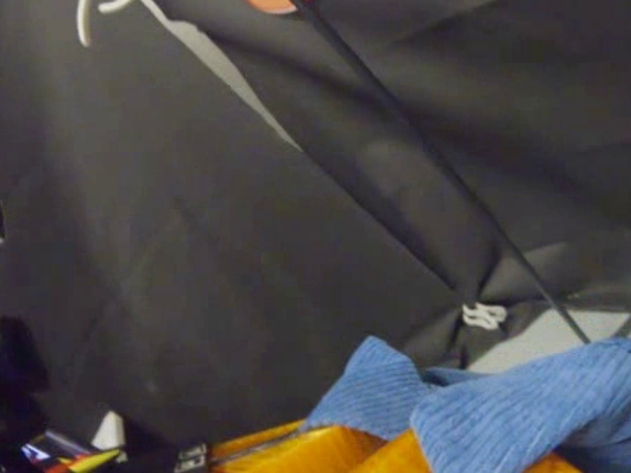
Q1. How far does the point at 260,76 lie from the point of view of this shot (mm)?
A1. 807 millimeters

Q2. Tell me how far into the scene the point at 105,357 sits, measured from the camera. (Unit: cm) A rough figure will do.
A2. 90 centimeters

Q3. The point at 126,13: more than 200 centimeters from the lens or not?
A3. no

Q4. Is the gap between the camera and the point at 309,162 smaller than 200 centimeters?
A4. yes

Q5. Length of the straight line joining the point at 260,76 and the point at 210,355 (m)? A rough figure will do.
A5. 0.69 meters

